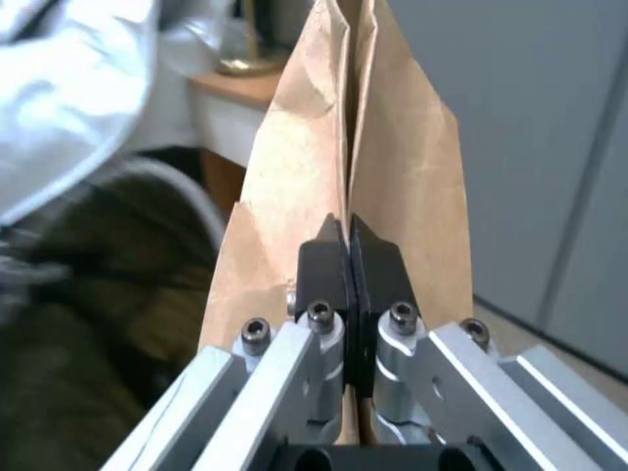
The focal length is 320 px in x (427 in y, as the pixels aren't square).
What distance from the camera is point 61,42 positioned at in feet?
2.32

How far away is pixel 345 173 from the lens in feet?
0.44

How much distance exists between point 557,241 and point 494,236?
4.78 inches

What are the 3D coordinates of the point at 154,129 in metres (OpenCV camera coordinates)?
(-0.451, -0.220, 0.889)

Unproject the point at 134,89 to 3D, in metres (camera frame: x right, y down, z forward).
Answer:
(-0.436, -0.262, 0.765)

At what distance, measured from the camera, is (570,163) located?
0.59m

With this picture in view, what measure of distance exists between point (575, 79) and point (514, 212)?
8.75 inches

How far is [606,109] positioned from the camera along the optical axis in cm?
52.8

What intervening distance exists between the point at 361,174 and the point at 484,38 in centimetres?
64.4

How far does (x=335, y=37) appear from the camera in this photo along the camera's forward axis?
14.6cm

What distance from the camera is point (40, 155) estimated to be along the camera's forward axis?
26.93 inches

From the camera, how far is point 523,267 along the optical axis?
71.8cm

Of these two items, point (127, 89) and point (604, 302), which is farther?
point (127, 89)

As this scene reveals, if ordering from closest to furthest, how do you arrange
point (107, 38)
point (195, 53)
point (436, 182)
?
point (436, 182) → point (107, 38) → point (195, 53)

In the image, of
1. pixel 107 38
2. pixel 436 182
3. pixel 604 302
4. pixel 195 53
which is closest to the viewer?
pixel 436 182

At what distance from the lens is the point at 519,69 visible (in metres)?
0.60

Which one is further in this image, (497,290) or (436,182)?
(497,290)

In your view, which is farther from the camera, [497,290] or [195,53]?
[195,53]

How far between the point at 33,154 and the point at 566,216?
1104 mm

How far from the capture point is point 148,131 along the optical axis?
0.88 m

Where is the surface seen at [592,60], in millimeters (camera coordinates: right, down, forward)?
(458, -214, 521)

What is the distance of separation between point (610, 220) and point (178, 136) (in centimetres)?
103.0

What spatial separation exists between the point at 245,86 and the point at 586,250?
0.76 m
